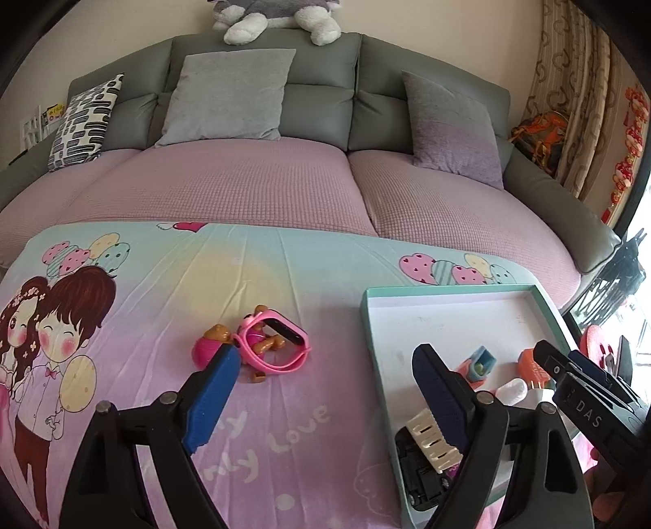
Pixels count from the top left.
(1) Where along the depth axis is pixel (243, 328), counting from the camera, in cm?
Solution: ~19 centimetres.
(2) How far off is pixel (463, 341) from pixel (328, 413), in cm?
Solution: ~17 centimetres.
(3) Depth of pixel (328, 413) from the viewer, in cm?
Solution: ~18 centimetres.
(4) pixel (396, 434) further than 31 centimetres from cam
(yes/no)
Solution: No.
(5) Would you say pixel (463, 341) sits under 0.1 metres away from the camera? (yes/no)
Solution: No.
